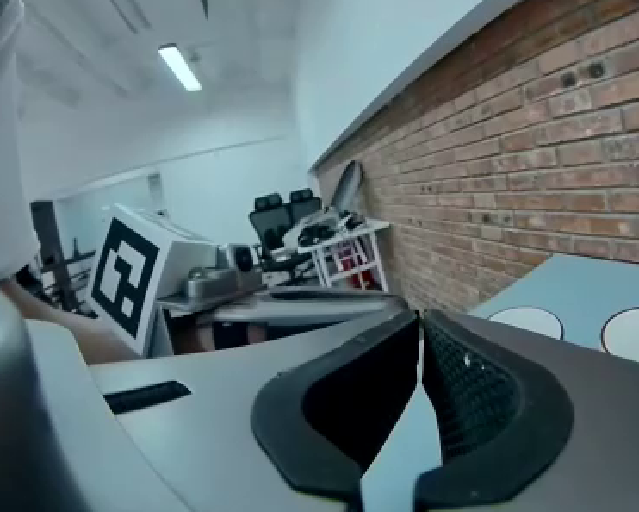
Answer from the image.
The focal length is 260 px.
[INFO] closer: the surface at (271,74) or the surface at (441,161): the surface at (441,161)
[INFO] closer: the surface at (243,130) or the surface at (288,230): the surface at (288,230)
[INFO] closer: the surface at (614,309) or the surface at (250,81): the surface at (614,309)
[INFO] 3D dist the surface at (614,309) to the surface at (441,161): 79 cm
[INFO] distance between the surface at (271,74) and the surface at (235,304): 466 cm
